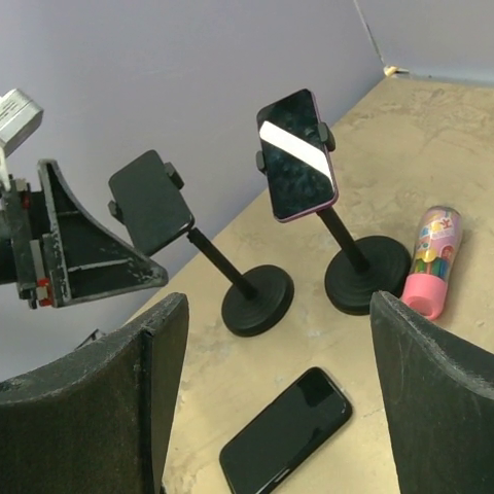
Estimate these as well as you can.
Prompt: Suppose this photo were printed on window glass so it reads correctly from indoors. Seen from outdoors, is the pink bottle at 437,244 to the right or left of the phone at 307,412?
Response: left

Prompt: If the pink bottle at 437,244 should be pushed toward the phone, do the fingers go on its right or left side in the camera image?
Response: right

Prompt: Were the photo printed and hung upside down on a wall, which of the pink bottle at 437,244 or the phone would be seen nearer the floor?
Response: the pink bottle

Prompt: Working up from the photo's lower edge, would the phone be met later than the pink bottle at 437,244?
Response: no

